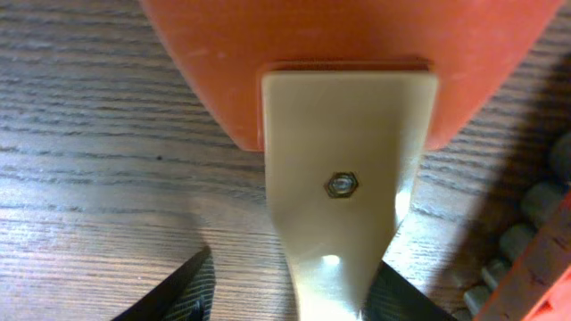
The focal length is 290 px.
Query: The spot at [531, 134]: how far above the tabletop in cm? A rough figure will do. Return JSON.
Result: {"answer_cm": 0}
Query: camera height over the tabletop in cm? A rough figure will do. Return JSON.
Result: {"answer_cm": 7}
